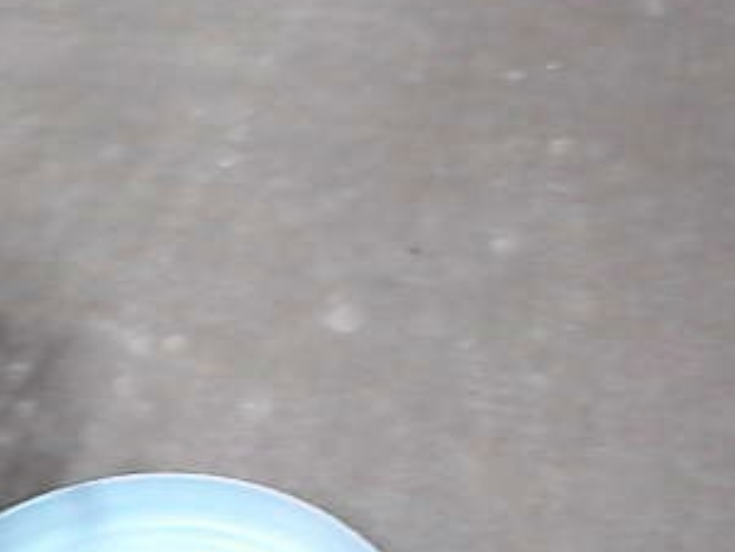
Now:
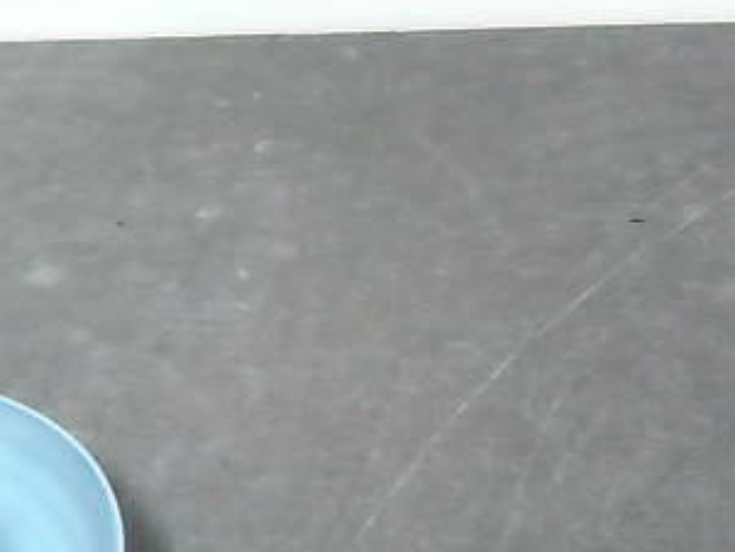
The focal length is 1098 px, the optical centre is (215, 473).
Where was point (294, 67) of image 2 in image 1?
[590, 22]
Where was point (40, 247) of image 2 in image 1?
[337, 278]
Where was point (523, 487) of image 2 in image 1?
out of view
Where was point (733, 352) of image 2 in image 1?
out of view
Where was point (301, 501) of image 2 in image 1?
out of view
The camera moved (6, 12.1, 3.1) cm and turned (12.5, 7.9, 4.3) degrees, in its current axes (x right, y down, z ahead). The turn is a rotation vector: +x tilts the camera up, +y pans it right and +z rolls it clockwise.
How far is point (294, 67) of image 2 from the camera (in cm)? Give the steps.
Match in image 1: (590, 22)
Lens distortion: small
With the camera's turn undone = (590, 22) rotated by (-12.5, -7.9, -4.3) degrees = (387, 274)
Parallax in y = 274 - 67 = 207 px
Pixels from centre = 274 - 473 = -199 px
Depth = (focal length * move down - pixels from centre * move ahead) / parallax = (1098 * 12.1 - (-199) * 3.1) / 207 = (13285.8 - (-616.9)) / 207 = 13902.7 / 207 = 67.2 cm
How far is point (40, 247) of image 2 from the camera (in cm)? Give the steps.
Match in image 1: (337, 278)
Lens distortion: small
With the camera's turn undone = (337, 278) rotated by (-12.5, -7.9, -4.3) degrees = (178, 517)
Parallax in y = 517 - 247 = 270 px
Pixels from centre = 517 - 473 = 44 px
Depth = (focal length * move down - pixels from centre * move ahead) / parallax = (1098 * 12.1 - 44 * 3.1) / 270 = (13285.8 - 136.4) / 270 = 13149.4 / 270 = 48.7 cm
